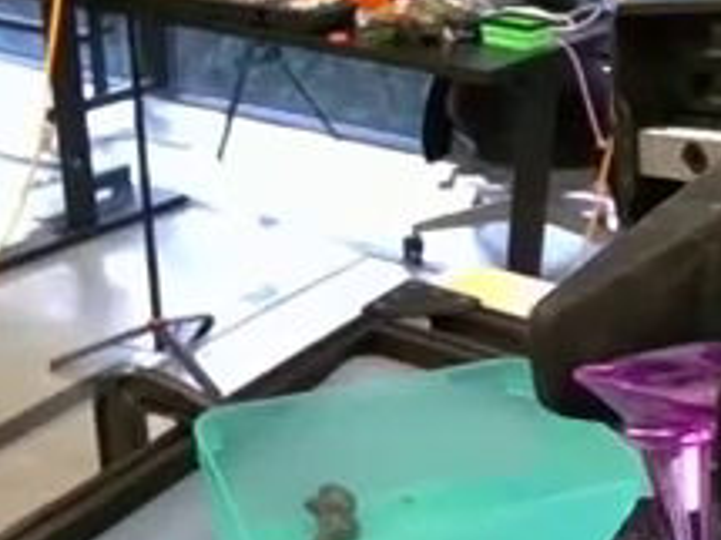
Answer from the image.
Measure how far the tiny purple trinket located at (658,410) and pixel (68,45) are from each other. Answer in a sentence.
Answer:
I get 9.2 feet.
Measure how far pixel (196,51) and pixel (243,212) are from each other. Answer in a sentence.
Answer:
I get 3.1 feet.
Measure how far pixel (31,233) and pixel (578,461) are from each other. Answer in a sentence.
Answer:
I get 9.5 feet.
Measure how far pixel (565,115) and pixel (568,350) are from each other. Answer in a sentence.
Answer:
I get 7.5 feet.
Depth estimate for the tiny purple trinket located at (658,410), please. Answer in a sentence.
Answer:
Its depth is about 0.3 feet.
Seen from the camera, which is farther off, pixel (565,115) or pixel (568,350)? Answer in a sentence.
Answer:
Pixel (565,115) is the more distant one.
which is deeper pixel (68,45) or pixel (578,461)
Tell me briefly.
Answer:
pixel (68,45)
